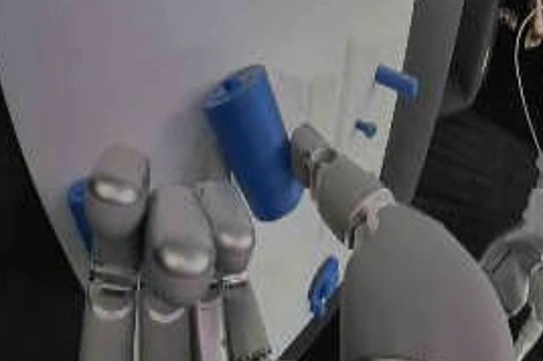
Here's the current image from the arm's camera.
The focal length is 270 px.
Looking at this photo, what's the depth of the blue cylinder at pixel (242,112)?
Roughly 123 mm

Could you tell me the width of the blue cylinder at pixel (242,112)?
Roughly 34 mm

